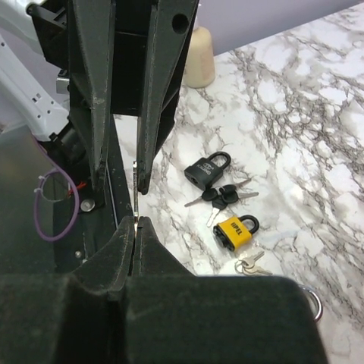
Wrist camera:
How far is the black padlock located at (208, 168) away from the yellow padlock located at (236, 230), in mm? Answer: ~132 mm
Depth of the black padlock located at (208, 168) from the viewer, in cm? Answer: ~54.4 cm
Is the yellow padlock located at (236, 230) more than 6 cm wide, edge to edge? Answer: No
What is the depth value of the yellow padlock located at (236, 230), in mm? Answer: ~463 mm
